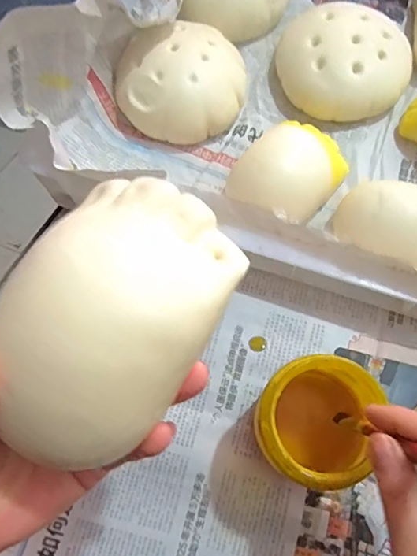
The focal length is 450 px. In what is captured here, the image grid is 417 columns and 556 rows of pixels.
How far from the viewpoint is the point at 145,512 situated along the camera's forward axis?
0.348m

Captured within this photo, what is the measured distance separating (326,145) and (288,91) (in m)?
0.086

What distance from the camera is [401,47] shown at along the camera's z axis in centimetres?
43.7

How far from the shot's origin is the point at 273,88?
1.529 feet

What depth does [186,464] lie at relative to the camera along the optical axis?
351mm

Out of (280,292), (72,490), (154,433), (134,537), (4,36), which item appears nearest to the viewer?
(154,433)

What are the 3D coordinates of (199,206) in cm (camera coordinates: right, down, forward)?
(-0.3, -2.7, 17.7)

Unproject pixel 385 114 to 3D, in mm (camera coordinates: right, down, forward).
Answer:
(174, -160, 444)

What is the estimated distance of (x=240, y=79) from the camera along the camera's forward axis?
43.2cm

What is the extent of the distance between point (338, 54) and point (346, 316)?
0.243 metres

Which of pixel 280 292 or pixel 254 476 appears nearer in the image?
pixel 254 476

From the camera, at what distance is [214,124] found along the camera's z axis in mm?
429

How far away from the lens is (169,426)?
18.4 cm

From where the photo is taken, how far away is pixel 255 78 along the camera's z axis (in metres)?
0.468

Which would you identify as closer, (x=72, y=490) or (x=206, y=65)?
(x=72, y=490)

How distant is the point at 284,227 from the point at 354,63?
0.185 m

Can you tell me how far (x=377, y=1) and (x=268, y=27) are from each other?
129 millimetres

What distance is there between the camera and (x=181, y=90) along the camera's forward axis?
0.411m

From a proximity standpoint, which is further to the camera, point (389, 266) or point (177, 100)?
point (177, 100)

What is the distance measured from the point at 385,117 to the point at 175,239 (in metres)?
0.360

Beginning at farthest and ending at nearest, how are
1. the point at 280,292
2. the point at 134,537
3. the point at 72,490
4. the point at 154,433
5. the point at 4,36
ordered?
the point at 280,292 → the point at 134,537 → the point at 4,36 → the point at 72,490 → the point at 154,433

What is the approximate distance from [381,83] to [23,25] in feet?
0.987

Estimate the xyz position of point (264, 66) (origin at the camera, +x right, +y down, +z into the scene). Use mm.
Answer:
(58, -216, 475)
